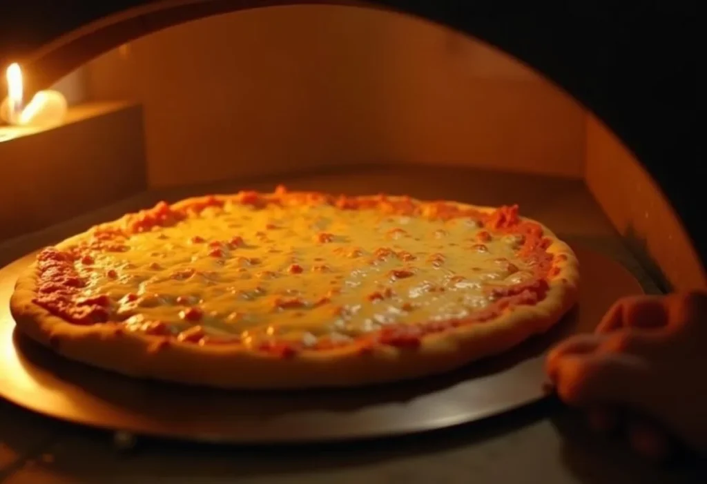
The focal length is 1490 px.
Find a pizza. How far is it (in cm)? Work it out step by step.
Pixel: (295, 289)
Edge pixels: (10, 302), (575, 280)
Size in pixels = √((575 − 10)² + (302 − 280)²) = 565 px
Physical size ≈ 32.0 cm
Distance from the camera = focal length × physical size / size in pixels = 1490 × 32.0 / 565 = 84.4 cm
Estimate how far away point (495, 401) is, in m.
0.735
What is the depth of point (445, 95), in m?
1.267
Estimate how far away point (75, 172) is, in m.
1.091
